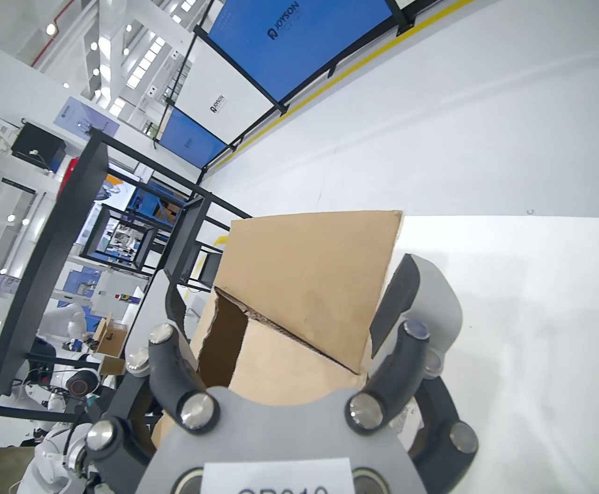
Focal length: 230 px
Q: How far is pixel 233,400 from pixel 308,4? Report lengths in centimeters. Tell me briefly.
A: About 255 cm, straight-line.
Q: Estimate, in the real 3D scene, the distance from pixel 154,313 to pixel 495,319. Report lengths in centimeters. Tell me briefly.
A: About 30 cm.
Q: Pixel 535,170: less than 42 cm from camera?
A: No.
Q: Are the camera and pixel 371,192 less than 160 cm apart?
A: Yes.
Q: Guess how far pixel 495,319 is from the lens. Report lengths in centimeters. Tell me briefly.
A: Around 22 cm.
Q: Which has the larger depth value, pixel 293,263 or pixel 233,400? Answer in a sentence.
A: Pixel 293,263, it's more distant.
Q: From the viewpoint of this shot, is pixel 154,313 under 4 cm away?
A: No.
